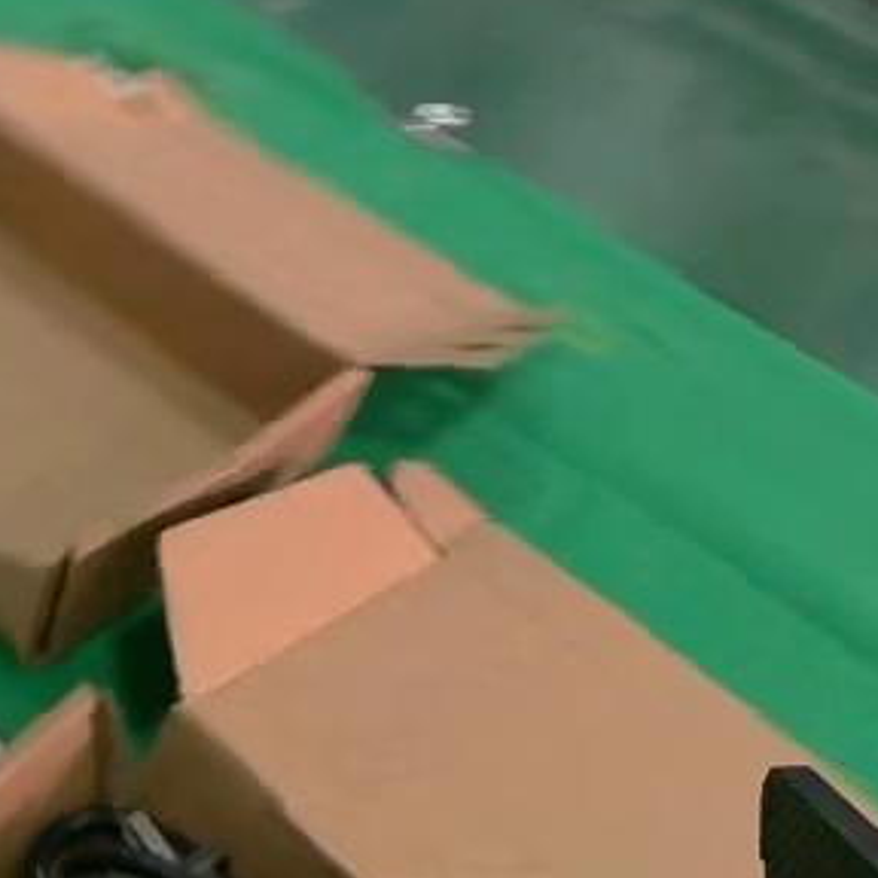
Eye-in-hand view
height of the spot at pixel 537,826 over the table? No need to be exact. Its height is 3 centimetres.
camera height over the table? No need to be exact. The camera is at 32 centimetres.
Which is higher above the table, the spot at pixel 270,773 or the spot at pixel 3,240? It's the spot at pixel 270,773.
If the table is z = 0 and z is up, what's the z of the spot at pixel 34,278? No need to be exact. It's 0 centimetres up.
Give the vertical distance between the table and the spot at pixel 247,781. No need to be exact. It's 4 centimetres up.
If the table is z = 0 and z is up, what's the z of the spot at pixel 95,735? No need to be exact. Its height is 4 centimetres.
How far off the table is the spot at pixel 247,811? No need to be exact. Its height is 4 centimetres.
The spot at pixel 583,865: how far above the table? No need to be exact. Its height is 3 centimetres.
